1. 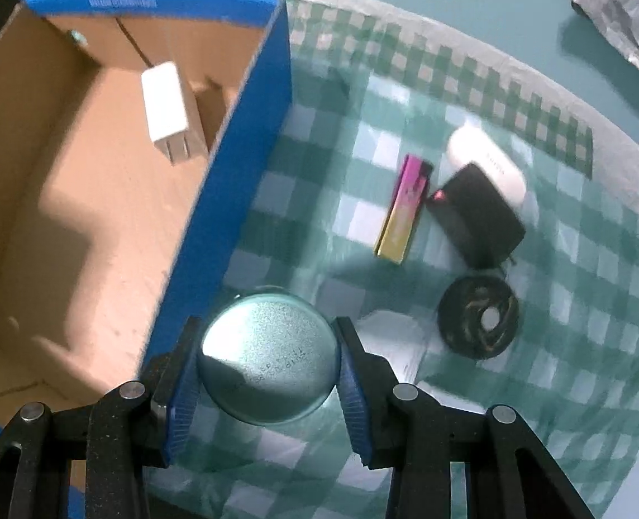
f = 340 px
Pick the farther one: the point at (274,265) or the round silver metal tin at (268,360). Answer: point at (274,265)
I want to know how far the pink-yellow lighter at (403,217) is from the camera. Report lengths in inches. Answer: 9.3
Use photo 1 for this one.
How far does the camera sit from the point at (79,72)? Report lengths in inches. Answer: 9.3
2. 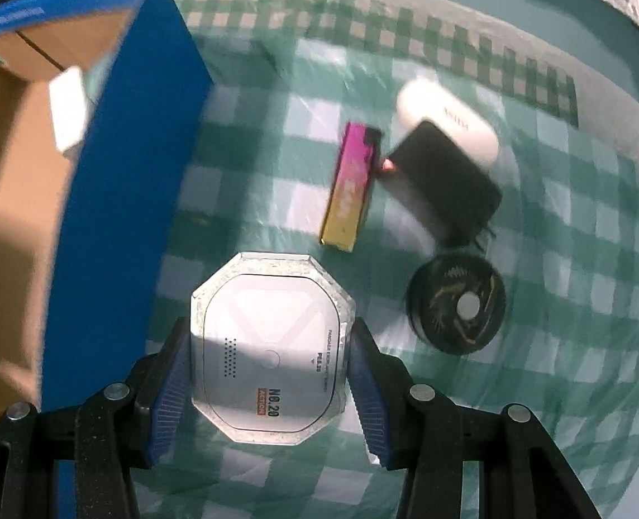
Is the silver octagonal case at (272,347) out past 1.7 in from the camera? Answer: Yes
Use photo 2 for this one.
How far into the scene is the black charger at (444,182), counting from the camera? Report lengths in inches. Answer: 6.8
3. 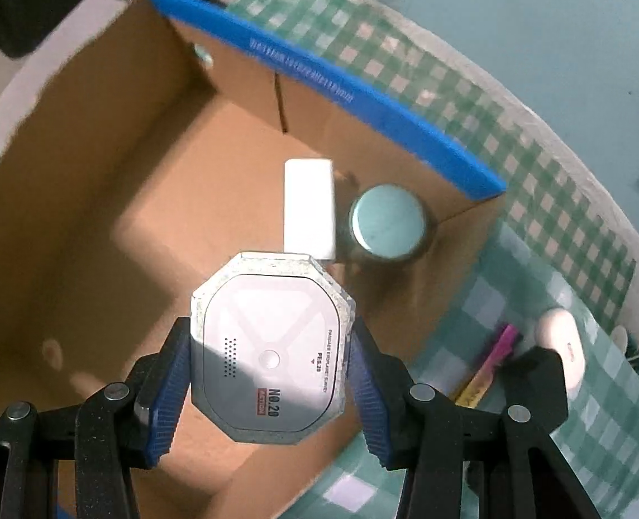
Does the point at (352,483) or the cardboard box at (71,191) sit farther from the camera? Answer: point at (352,483)
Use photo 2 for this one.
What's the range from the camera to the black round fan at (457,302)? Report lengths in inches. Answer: 7.2
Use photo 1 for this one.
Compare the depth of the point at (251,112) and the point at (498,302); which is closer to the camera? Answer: point at (251,112)
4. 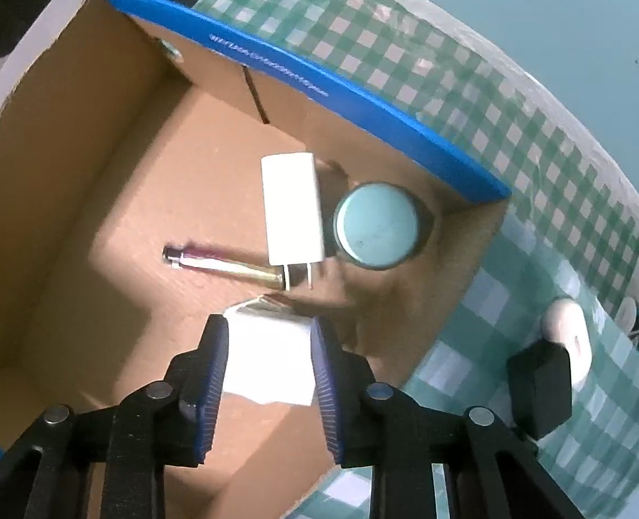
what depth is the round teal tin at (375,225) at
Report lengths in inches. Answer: 6.4
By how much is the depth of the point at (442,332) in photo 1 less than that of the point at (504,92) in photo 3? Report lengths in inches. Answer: 13.4
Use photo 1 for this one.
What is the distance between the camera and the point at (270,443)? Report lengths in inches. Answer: 9.0
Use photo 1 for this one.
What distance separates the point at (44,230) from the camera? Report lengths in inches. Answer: 9.0
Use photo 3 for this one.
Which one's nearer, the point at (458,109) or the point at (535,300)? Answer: point at (535,300)
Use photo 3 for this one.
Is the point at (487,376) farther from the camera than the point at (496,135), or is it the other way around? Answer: point at (496,135)
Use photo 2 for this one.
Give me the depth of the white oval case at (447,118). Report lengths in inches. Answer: 7.4
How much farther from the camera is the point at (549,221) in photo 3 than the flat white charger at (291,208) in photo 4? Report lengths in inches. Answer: 17.0
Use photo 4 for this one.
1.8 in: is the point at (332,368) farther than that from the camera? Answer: Yes
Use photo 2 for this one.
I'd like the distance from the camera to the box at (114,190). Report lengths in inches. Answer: 5.0
